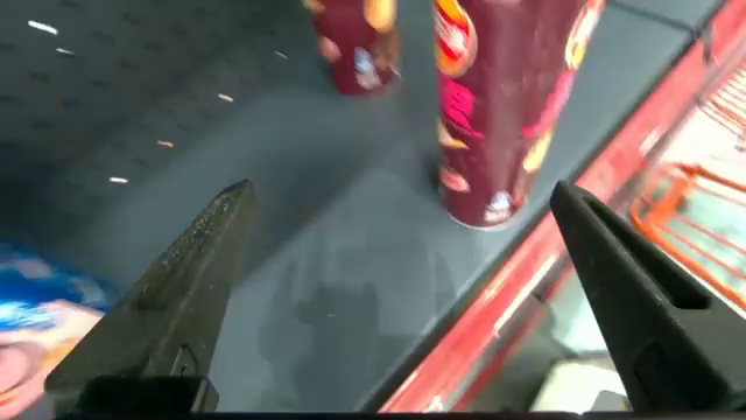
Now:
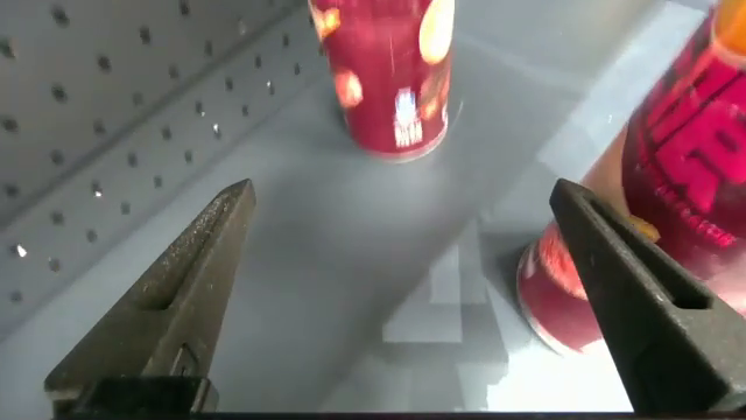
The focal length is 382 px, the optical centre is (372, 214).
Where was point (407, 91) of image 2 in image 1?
[361, 50]
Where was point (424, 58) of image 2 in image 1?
[371, 28]
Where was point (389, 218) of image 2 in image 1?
[353, 136]
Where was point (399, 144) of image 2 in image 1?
[362, 88]
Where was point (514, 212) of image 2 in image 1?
[434, 132]
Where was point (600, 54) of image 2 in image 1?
hidden
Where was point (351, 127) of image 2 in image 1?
[331, 77]
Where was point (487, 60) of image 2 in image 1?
[434, 33]
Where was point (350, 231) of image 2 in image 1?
[327, 143]
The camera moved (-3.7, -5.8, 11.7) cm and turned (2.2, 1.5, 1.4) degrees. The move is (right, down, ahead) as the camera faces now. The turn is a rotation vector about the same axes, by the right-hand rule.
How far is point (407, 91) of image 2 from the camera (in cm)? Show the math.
In image 1: (361, 50)
Lens distortion: small
Without the rotation = (361, 50) rotated by (-2.2, -1.5, -1.4) degrees = (347, 67)
Shift in x = 347 - 407 = -60 px
Pixels from centre = 347 - 372 = -25 px
Depth = (focal length · move right - pixels from centre · move ahead) / shift = (382 · (-3.7) - (-25) · 11.7) / (-60) = (-1413.4 - (-292.5)) / (-60) = -1120.9 / (-60) = 18.7 cm
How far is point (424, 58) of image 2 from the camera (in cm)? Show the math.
In image 1: (371, 28)
Lens distortion: small
Without the rotation = (371, 28) rotated by (-2.2, -1.5, -1.4) degrees = (357, 46)
Shift in x = 357 - 424 = -67 px
Pixels from centre = 357 - 372 = -15 px
Depth = (focal length · move right - pixels from centre · move ahead) / shift = (382 · (-3.7) - (-15) · 11.7) / (-67) = (-1413.4 - (-175.5)) / (-67) = -1237.9 / (-67) = 18.5 cm
